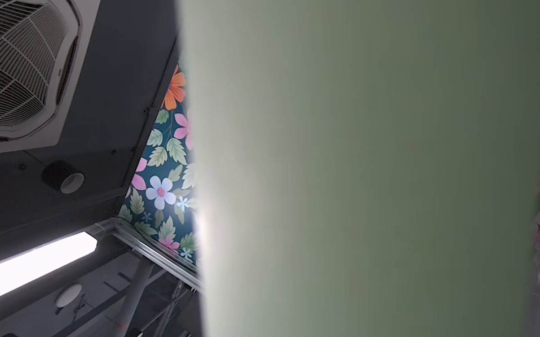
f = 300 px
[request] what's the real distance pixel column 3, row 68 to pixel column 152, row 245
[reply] About 1467 mm, straight-line.
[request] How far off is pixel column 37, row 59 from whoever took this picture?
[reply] 1921 mm.
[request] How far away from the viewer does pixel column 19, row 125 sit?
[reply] About 2055 mm.
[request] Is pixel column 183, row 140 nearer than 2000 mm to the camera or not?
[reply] Yes.
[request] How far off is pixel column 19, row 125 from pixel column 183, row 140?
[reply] approx 1659 mm
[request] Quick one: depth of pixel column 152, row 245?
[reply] Its depth is about 921 mm.
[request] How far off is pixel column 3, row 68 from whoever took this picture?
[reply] The camera is 1815 mm from pixel column 3, row 68.
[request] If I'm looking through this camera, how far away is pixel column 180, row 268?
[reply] 893 mm, roughly.
